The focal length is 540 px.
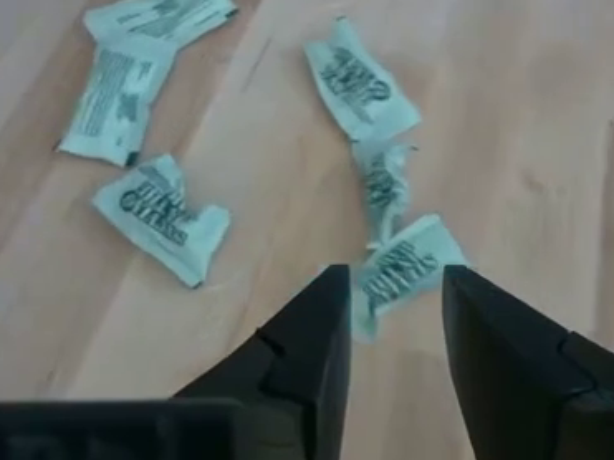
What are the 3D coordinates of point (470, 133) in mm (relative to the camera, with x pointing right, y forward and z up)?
(74, 235, 44)

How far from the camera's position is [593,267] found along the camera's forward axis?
0.213m

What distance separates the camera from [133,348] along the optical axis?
0.632 ft

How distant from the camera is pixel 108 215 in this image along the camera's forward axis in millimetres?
204

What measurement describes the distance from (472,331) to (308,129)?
0.160m

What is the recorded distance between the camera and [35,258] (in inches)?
7.98

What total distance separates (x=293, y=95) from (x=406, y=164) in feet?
0.192

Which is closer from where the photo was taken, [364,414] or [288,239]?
[364,414]

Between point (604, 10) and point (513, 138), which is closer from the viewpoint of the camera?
point (513, 138)

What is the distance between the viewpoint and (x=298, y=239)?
21.1cm

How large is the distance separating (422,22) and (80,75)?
0.523 ft

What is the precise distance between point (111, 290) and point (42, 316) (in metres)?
0.024

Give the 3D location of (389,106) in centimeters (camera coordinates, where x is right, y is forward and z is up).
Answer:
(3.7, 23.4, 5.5)

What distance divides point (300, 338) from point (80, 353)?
0.141 metres

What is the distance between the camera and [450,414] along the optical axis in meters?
0.189

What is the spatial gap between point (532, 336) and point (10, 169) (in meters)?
0.207

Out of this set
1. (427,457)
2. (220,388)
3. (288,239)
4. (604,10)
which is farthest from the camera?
(604,10)

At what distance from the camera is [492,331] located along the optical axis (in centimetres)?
7.6

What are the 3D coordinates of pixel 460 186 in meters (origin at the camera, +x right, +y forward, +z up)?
(0.066, 0.224, 0.019)

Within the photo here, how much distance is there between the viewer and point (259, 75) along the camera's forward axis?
0.240m

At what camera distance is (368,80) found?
9.30 inches

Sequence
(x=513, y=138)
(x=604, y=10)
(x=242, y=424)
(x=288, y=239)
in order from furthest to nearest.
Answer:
(x=604, y=10), (x=513, y=138), (x=288, y=239), (x=242, y=424)
